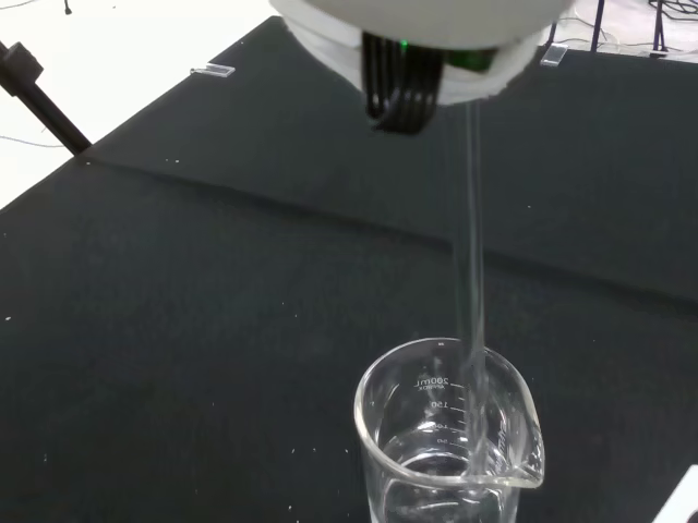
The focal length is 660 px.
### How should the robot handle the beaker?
Grip it gently and keep it upright, since it looks like glass and could break.

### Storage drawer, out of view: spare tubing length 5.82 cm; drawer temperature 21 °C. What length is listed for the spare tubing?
5.82 cm

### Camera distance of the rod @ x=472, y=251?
46.3 cm

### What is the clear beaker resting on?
The black tabletop

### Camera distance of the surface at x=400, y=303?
43.2 cm

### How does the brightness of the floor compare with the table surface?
The floor is very bright and washed out, while the table surface is dark.

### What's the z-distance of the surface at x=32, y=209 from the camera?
55.1 cm

